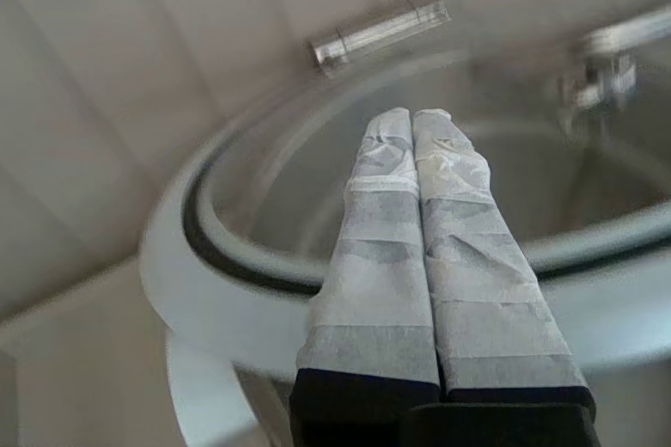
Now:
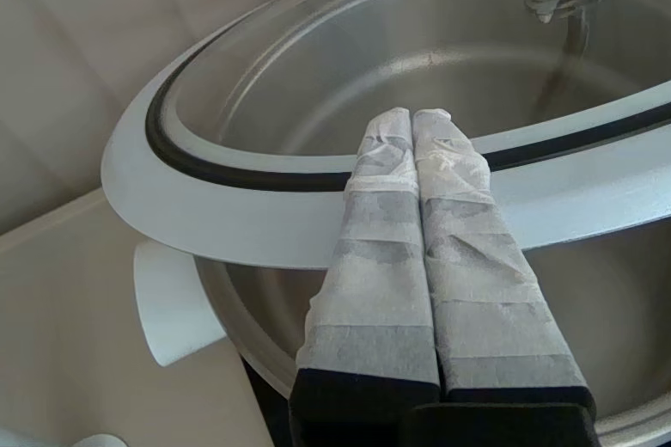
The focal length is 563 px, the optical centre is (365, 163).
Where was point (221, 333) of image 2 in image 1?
[250, 418]
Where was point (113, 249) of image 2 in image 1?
[142, 321]
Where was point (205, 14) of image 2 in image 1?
[233, 92]
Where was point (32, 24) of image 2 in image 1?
[71, 109]
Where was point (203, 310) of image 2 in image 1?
[235, 395]
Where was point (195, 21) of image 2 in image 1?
[224, 99]
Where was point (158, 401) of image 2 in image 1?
out of view
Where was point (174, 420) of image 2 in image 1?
out of view
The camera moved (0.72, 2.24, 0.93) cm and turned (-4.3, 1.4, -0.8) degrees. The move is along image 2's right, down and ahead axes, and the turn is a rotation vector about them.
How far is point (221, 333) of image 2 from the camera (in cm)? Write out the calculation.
Match in image 1: (250, 418)
Lens distortion: small
With the camera's turn undone = (250, 418) rotated by (4.3, -1.4, 0.8) degrees = (236, 368)
Disparity in y = 368 - 333 = 35 px
Pixels from centre = 368 - 163 = 205 px
Depth = (focal length * move down - pixels from centre * move ahead) / disparity = (563 * 2.24 - 205 * 0.93) / 35 = (1261.12 - 190.65) / 35 = 1070.47 / 35 = 30.6 cm
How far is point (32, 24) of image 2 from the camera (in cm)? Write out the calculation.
Match in image 1: (71, 109)
Lens distortion: small
With the camera's turn undone = (71, 109) rotated by (4.3, -1.4, 0.8) degrees = (51, 61)
Disparity in y = 61 - 24 = 37 px
Pixels from centre = 61 - 163 = -102 px
Depth = (focal length * move down - pixels from centre * move ahead) / disparity = (563 * 2.24 - (-102) * 0.93) / 37 = (1261.12 - (-94.86)) / 37 = 1355.98 / 37 = 36.6 cm
